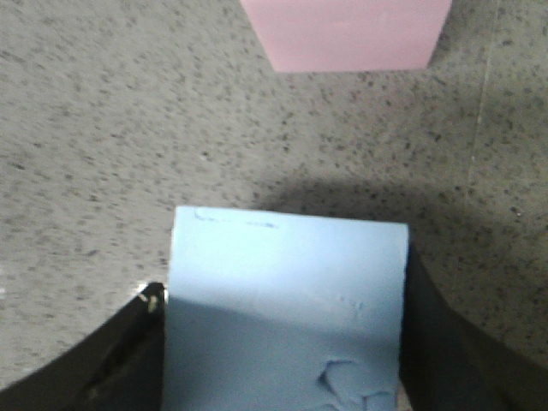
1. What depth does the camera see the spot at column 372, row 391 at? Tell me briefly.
Somewhere near 6.8 cm.
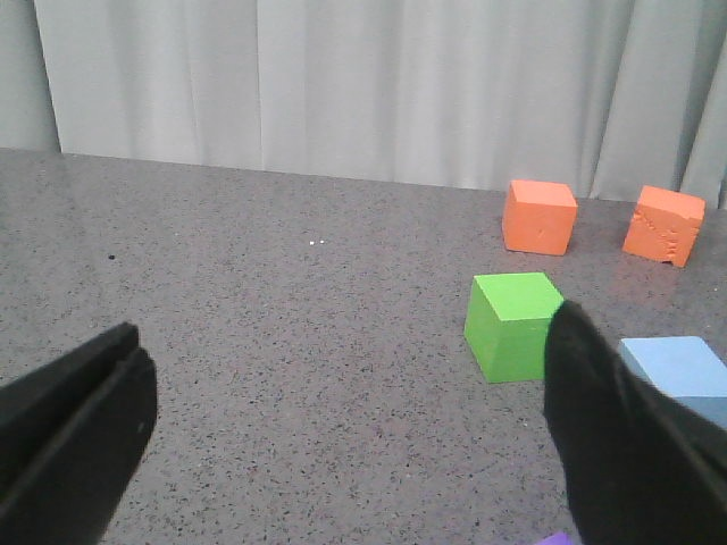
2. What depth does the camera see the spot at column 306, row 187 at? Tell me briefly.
Somewhere near 72.8 cm.
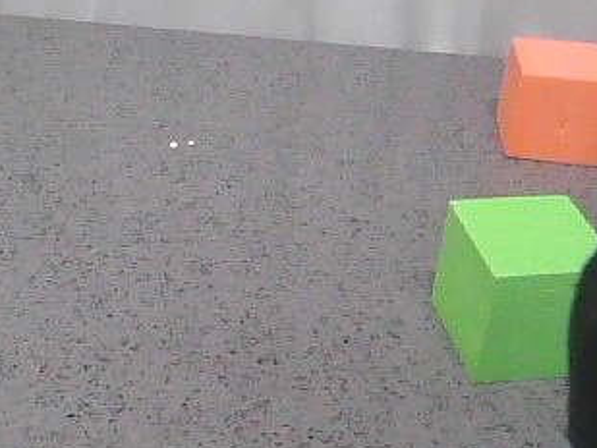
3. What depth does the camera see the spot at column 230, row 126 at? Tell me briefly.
Somewhere near 62.6 cm.
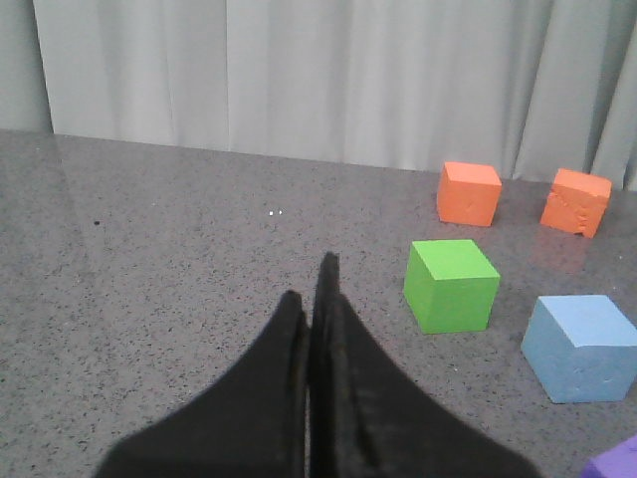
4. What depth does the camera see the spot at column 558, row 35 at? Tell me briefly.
Somewhere near 63.3 cm.
